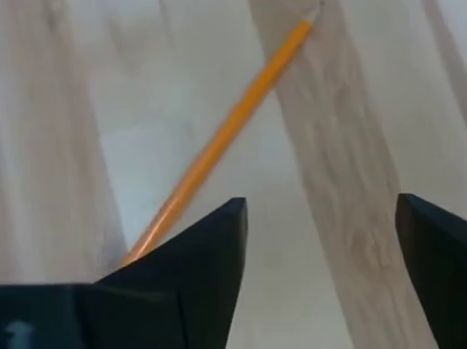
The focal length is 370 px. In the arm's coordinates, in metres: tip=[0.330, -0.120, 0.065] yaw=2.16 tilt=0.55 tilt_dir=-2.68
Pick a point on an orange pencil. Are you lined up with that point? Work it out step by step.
Orange pencil: pixel (196, 173)
Going straight down, the gripper lands at: (296, 215)
Error right in the image ≈ -0.048 m
Error up in the image ≈ 0.019 m
Image right, in the arm's axes = (cos(yaw), sin(yaw)) = (cos(2.16), sin(2.16)) = (-0.556, 0.831)
Image up, in the arm's axes = (-sin(yaw), cos(yaw)) = (-0.831, -0.556)
Move = error right × image right + error up × image up = -0.048 × (-0.556, 0.831) + 0.019 × (-0.831, -0.556) = (0.011, -0.050) m
Goal = tip + move = (0.330, -0.120) + (0.011, -0.050) = (0.341, -0.170) m
Length of the move = √(0.011² + (-0.050)²) = 0.051 m
Lined up (within 0.02 m)? 0.051 ≥ 0.02, so no
